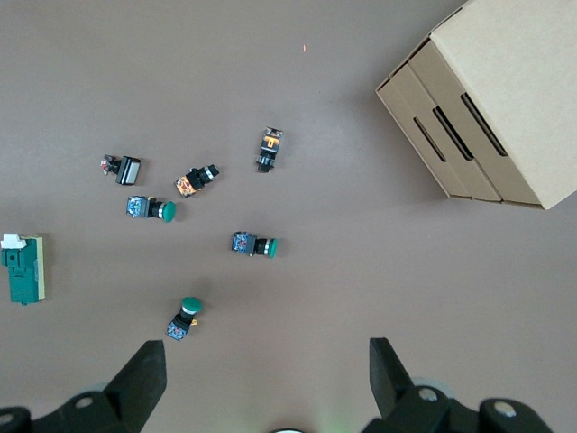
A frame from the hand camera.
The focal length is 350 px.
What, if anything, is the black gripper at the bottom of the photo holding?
The gripper isn't holding anything.
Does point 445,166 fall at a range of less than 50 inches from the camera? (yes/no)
yes
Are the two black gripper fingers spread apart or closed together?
Spread apart
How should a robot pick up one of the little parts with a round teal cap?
Grip it gently around the sides of its body and avoid pressing on the cap.
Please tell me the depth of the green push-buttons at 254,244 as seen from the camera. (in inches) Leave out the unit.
25.0
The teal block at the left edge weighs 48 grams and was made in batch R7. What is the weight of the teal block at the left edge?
48 grams
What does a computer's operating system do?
It manages the computer's hardware and lets other programs run on it.
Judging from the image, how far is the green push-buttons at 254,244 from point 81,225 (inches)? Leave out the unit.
13.1
